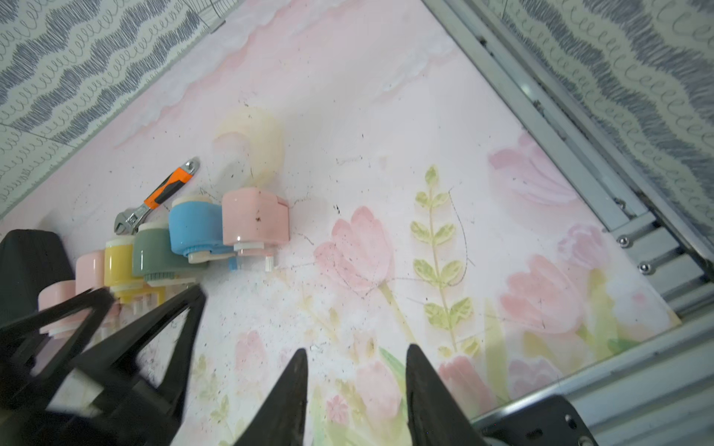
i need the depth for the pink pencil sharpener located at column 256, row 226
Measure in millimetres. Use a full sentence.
The pink pencil sharpener located at column 256, row 226 sits 300mm from the camera.

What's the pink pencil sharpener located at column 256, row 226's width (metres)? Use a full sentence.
The true width of the pink pencil sharpener located at column 256, row 226 is 0.083m.

